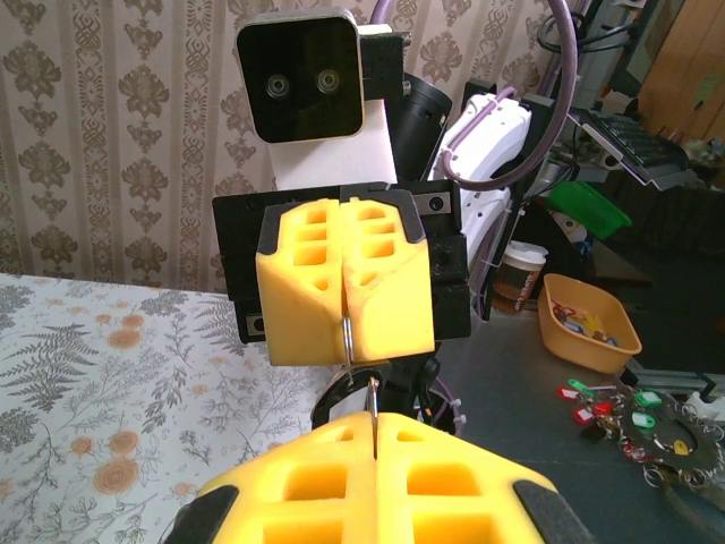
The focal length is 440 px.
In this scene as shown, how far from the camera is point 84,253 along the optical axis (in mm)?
741

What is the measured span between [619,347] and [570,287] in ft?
0.56

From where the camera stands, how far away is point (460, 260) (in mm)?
185

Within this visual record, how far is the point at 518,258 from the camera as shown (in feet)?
2.79

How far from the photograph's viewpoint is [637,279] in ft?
4.36

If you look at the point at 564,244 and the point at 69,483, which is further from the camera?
the point at 564,244

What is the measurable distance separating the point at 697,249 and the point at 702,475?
393.3 cm

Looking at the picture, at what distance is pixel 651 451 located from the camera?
0.61 m

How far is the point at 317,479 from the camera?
0.239 ft

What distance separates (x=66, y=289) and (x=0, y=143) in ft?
0.75

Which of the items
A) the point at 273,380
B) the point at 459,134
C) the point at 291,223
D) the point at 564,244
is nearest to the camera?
the point at 291,223

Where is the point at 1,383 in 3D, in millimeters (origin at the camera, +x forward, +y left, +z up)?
(501, 418, -127)

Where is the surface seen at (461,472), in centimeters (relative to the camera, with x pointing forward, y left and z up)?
(7.1, -1.5, -3.2)

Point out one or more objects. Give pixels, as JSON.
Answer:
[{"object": "keyring", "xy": [347, 334]}]

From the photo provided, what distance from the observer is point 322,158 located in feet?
0.59

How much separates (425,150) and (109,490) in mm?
434

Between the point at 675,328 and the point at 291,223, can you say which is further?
the point at 675,328

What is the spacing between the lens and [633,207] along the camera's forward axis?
3522 millimetres
